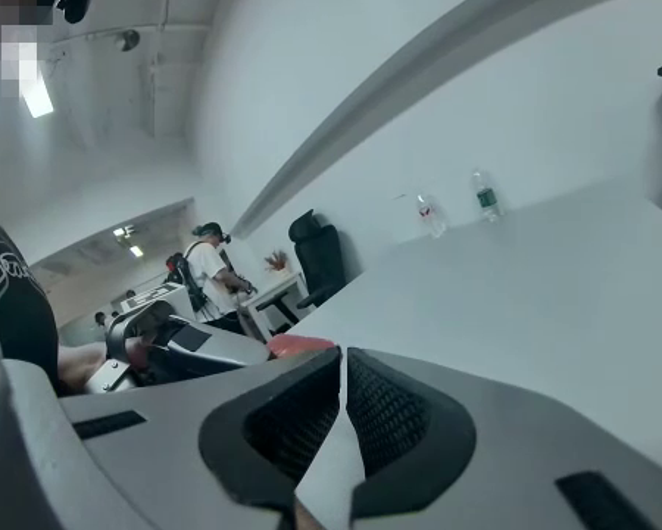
the spot at pixel x=522, y=271 camera depth: 365 millimeters
the spot at pixel x=331, y=439 / the spot at pixel x=522, y=271 distance: 459 millimeters
the spot at pixel x=446, y=117 depth from viewpoint: 711 millimeters
distance from camera to the spot at pixel x=231, y=233: 2577 millimeters
